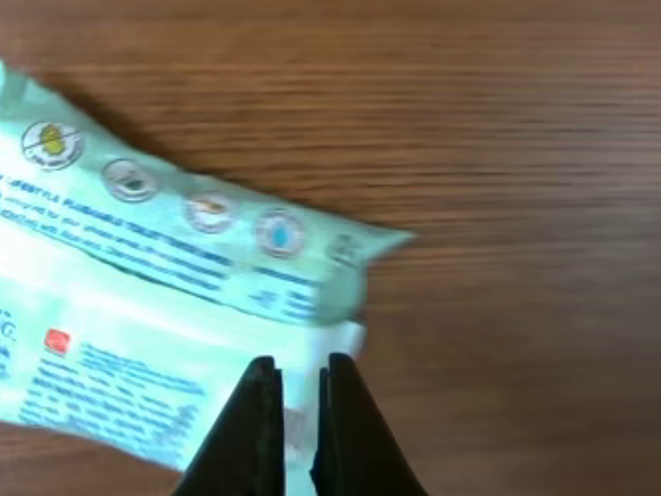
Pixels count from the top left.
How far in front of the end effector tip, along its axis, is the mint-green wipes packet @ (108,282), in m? 0.051
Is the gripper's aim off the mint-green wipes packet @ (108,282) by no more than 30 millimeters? no
